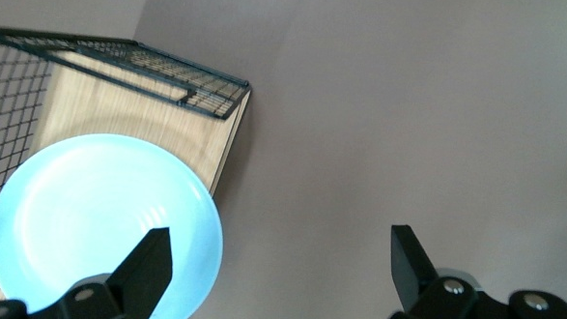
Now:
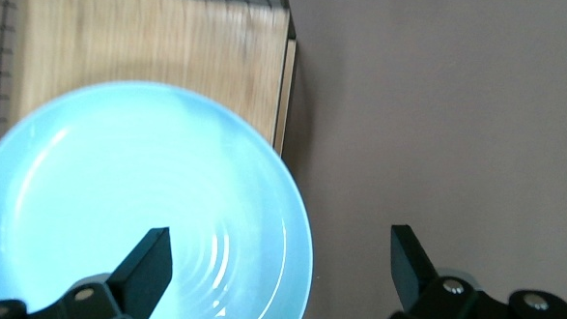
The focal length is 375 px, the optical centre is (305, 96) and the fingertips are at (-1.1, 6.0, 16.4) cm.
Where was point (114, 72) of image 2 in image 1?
[114, 120]
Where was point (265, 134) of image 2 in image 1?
[206, 181]
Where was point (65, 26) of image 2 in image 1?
[86, 81]
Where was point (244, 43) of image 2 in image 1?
[206, 119]
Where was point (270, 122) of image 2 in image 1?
[212, 172]
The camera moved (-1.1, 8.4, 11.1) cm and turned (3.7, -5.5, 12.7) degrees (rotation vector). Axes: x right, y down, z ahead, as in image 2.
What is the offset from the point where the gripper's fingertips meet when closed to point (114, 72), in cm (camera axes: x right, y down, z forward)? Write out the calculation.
Match in image 1: (114, 120)
Lens distortion: small
With the camera's turn undone = (114, 120) rotated by (-3.7, 5.5, -12.7) degrees = (168, 179)
Parallax in y = 179 - 72 = 107 px
Pixels from centre = 179 - 96 = 83 px
Depth = (focal length * move down - pixels from centre * move ahead) / parallax = (375 * 8.4 - 83 * 11.1) / 107 = (3150 - 921.3) / 107 = 2228.7 / 107 = 20.8 cm
Right of the camera = (x - centre x) * depth / focal length = (114 - 305) * 20.8 / 375 = -10.6 cm
Down from the camera = (y - centre y) * depth / focal length = (72 - 96) * 20.8 / 375 = -1.3 cm
From the fingertips = (right, down, depth) - fingertips = (-10.6, -1.3, 20.8) - (-1.1, 6.0, 16.4) = (-9.5, -7.3, 4.4) cm
Between the fingers? no
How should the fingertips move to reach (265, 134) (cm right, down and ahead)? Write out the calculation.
Match in image 1: (206, 181)
Lens distortion: small
With the camera's turn undone = (206, 181) rotated by (-3.7, 5.5, -12.7) degrees = (266, 221)
Parallax in y = 221 - 134 = 87 px
Pixels from centre = 221 - 96 = 125 px
Depth = (focal length * move down - pixels from centre * move ahead) / parallax = (375 * 8.4 - 125 * 11.1) / 87 = (3150 - 1387.5) / 87 = 1762.5 / 87 = 20.3 cm
Right of the camera = (x - centre x) * depth / focal length = (265 - 305) * 20.3 / 375 = -2.2 cm
Down from the camera = (y - centre y) * depth / focal length = (134 - 96) * 20.3 / 375 = 2.1 cm
From the fingertips = (right, down, depth) - fingertips = (-2.2, 2.1, 20.3) - (-1.1, 6.0, 16.4) = (-1.1, -3.9, 3.9) cm
Between the fingers? no
